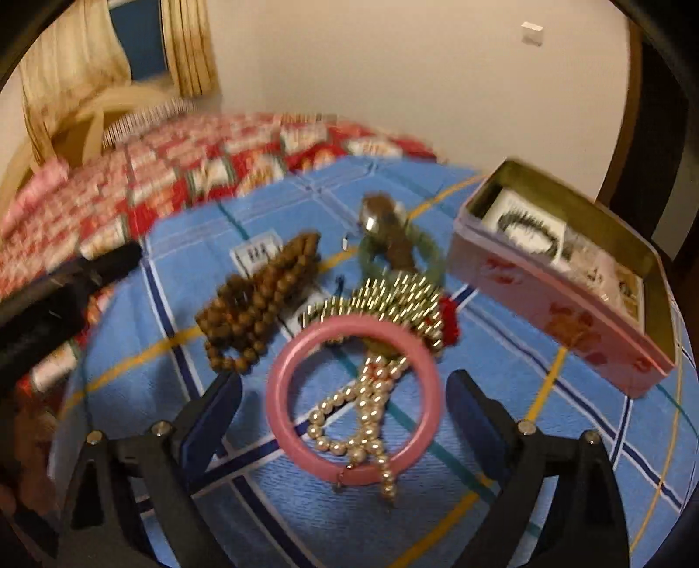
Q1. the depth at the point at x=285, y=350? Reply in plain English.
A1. The point at x=285, y=350 is at a depth of 4.6 inches.

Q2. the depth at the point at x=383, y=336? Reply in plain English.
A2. The point at x=383, y=336 is at a depth of 4.7 inches.

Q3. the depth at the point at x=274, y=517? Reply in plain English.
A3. The point at x=274, y=517 is at a depth of 3.1 inches.

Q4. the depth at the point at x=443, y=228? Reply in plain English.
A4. The point at x=443, y=228 is at a depth of 7.7 inches.

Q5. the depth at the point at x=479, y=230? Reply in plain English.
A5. The point at x=479, y=230 is at a depth of 5.2 inches.

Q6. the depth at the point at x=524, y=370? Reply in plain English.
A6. The point at x=524, y=370 is at a depth of 4.7 inches.

